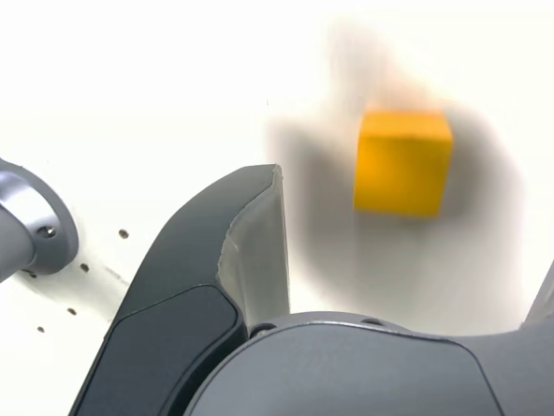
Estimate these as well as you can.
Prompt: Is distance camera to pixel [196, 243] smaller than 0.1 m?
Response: Yes.

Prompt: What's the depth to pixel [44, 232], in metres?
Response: Somewhere near 0.288 m.

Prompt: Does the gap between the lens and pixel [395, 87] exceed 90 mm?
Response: Yes.

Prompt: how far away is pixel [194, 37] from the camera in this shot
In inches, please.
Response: It's roughly 7.9 in from the lens.

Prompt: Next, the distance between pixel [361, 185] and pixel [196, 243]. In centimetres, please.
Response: About 11.0 cm, straight-line.

